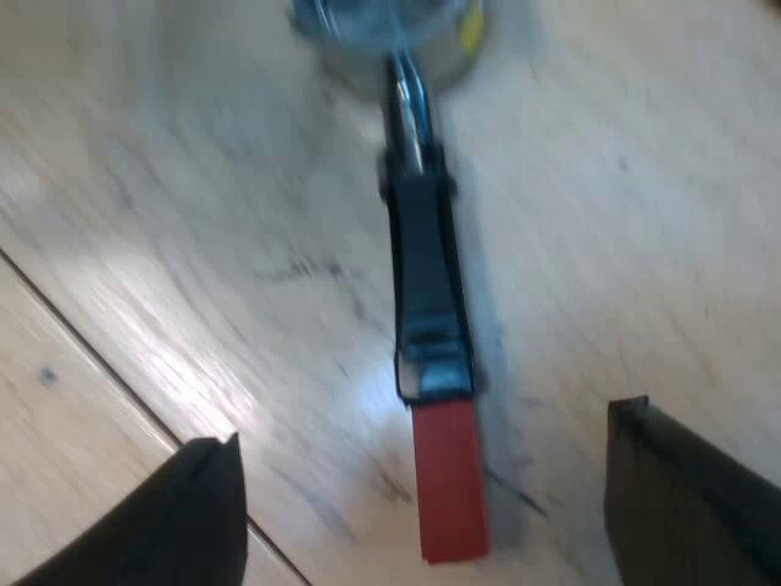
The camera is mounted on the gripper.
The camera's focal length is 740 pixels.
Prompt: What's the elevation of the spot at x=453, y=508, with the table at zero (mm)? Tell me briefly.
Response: It's 28 mm up.

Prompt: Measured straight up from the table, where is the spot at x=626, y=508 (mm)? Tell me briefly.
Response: Its height is 151 mm.

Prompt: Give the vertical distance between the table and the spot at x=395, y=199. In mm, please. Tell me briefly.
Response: It's 24 mm up.

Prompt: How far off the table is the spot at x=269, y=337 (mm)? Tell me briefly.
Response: Its height is 0 mm.

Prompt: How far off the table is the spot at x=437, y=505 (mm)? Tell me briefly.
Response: It's 28 mm up.

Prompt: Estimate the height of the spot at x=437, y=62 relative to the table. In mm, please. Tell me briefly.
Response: Its height is 28 mm.

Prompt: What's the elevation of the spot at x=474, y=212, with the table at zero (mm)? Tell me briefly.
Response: It's 0 mm up.

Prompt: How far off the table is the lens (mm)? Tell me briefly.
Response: It's 258 mm up.

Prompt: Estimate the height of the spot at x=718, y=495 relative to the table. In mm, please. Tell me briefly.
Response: Its height is 175 mm.

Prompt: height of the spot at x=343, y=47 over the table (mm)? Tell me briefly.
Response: Its height is 43 mm.

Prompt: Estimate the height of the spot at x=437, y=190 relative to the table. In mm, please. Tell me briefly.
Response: It's 25 mm up.

